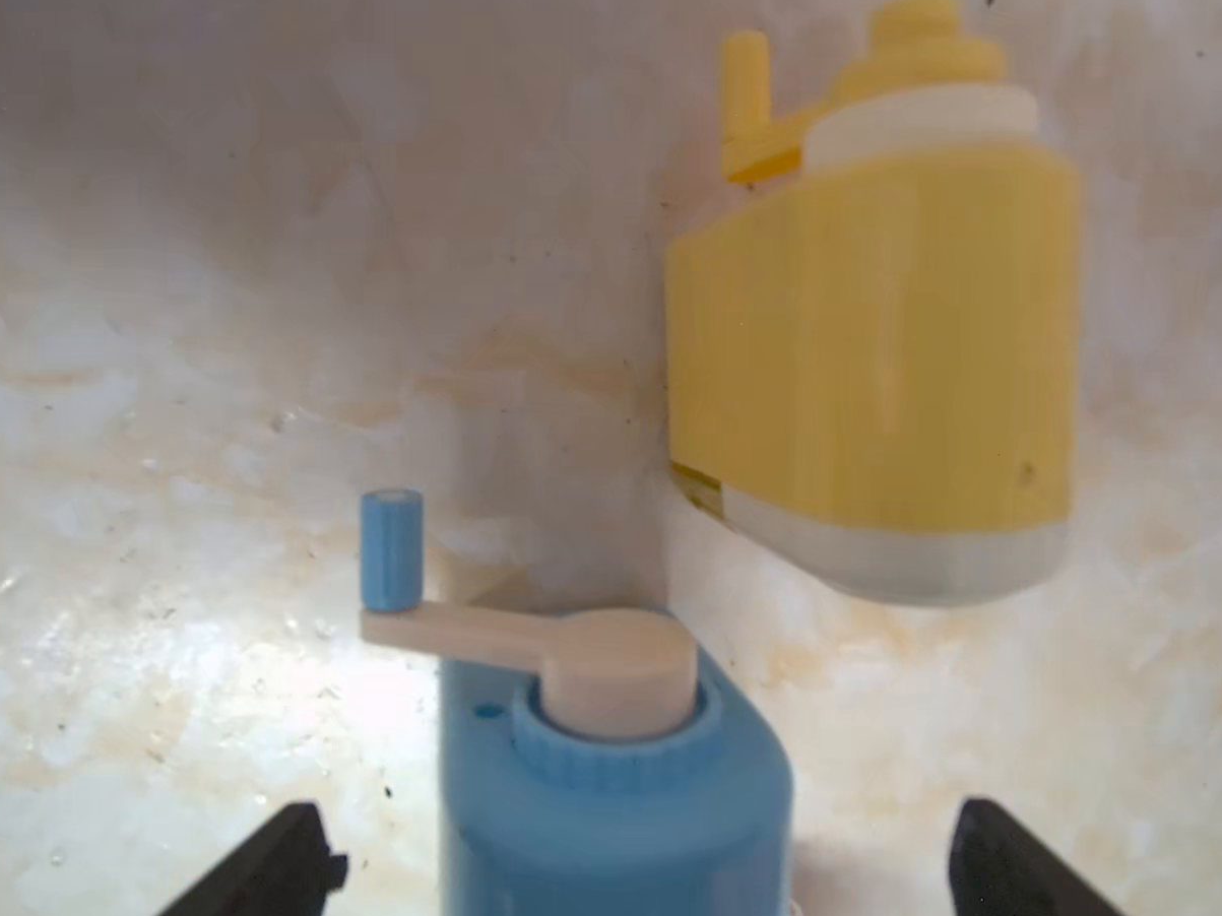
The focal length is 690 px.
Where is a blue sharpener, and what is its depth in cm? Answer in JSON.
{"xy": [615, 862], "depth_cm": 8.9}
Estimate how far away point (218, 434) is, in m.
0.145
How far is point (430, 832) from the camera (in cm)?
16.9
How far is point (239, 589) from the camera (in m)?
0.150
